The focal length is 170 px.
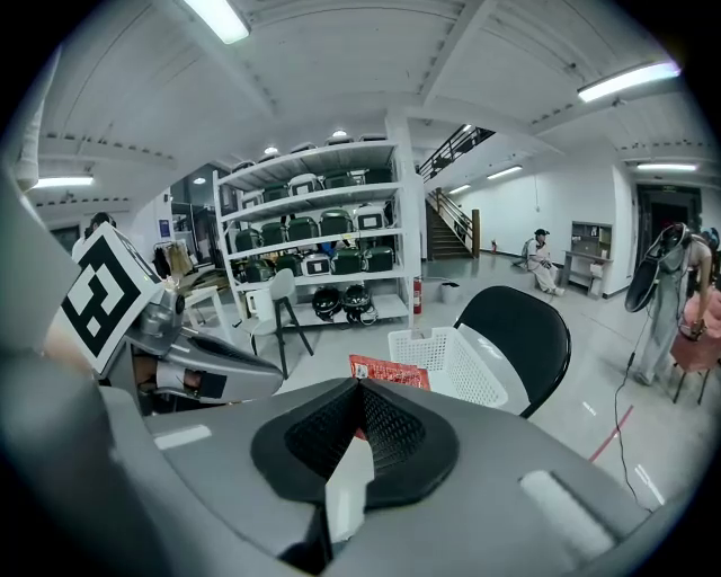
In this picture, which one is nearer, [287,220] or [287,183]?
[287,183]

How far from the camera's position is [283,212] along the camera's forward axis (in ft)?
5.810

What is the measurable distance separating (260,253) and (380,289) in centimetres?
152.1

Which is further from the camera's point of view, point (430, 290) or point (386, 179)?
point (430, 290)

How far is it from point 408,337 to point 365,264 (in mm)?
1177

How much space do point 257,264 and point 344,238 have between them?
3.365 feet

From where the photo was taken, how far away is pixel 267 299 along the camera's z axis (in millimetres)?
1277

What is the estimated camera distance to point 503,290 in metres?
0.460

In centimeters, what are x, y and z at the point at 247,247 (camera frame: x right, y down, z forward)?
(-124.6, -51.3, 163.6)

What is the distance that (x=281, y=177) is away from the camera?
165.3 cm

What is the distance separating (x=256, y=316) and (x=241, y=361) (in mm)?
1476

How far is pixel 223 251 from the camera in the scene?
151.1 cm

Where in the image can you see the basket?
[452,362]

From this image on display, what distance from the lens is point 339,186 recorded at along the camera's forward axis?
1.467 metres

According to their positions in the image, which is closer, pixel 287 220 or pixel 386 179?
pixel 386 179

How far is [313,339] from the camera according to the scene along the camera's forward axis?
1717 millimetres

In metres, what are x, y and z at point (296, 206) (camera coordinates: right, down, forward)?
(-0.687, -0.938, 1.651)

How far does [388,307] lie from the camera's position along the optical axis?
1.910 m
